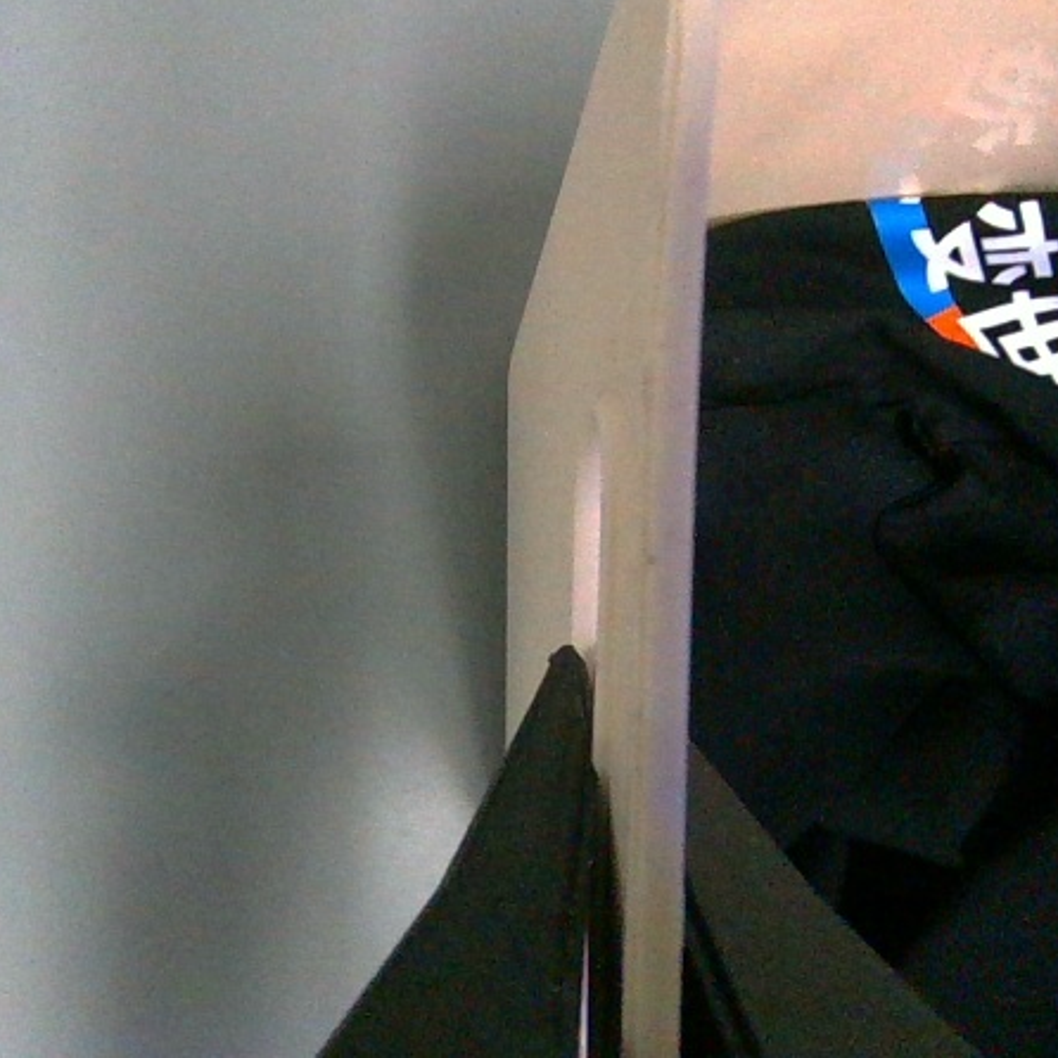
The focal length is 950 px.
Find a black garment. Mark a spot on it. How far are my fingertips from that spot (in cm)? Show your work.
Where the fingertips would meet: pixel (568, 702), depth: about 10.2 cm
Black garment: pixel (969, 596), depth: about 25.2 cm
Forward = object depth - fingertip depth = 25.2 - 10.2 = 15.0 cm
Right of the fingertips: about 12.0 cm
Down from the fingertips: about 0.4 cm
Distance = sqrt(forward^2 + right^2 + down^2) = sqrt(15.0^2 + 12.0^2 + 0.4^2) = 19.2 cm
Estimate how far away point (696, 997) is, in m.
0.064
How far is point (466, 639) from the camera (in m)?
0.287
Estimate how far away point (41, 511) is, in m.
0.279
